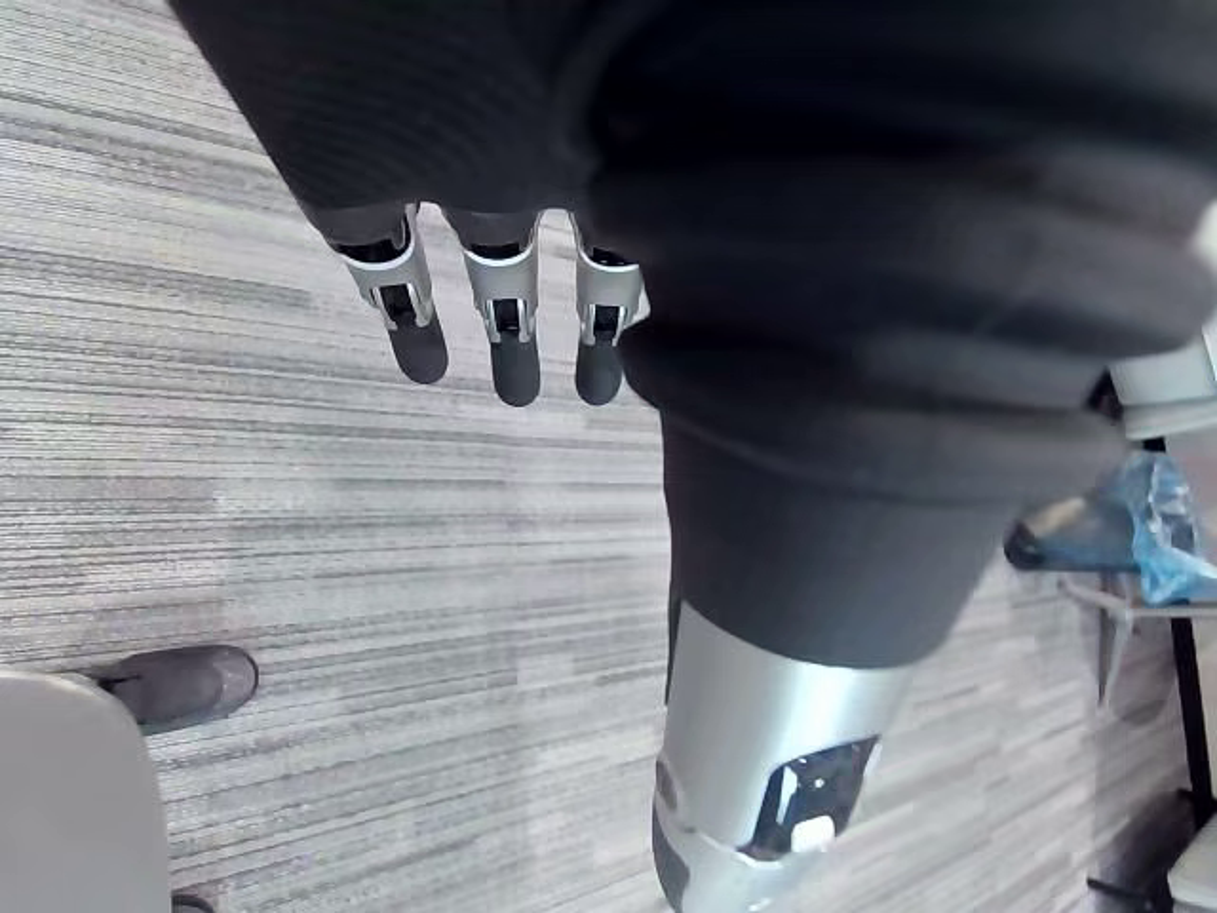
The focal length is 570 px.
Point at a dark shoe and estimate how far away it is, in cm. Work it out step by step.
Position in the image: (187, 685)
Endpoints: (167, 650), (183, 726)
Size in the image = sqrt((183 - 167)^2 + (726 - 650)^2) = 78 px
Actual size ≈ 6.4 cm
Depth = focal length * actual size / size in the image = 570 * 6.4 / 78 = 46.8 cm
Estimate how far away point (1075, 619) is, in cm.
137.7
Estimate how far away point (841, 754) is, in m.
0.082
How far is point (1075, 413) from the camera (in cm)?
6.2
